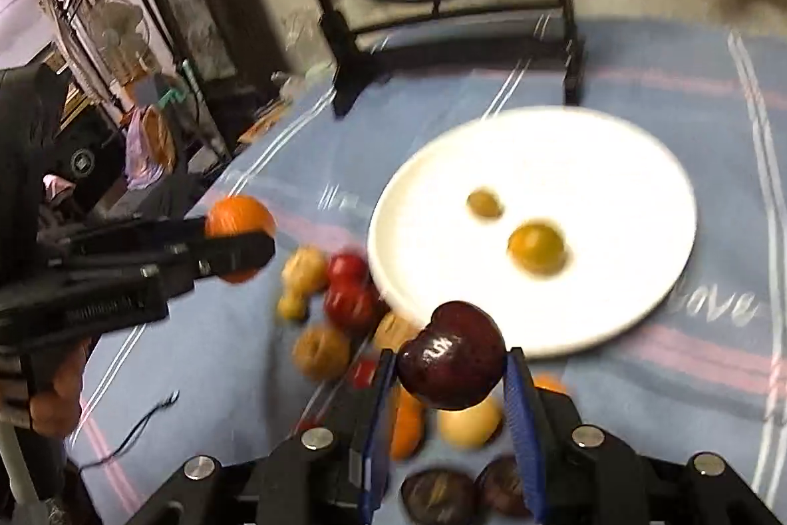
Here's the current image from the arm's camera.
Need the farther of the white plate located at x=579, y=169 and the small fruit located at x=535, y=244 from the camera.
The white plate.

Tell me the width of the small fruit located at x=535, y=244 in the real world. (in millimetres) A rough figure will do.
42 mm.

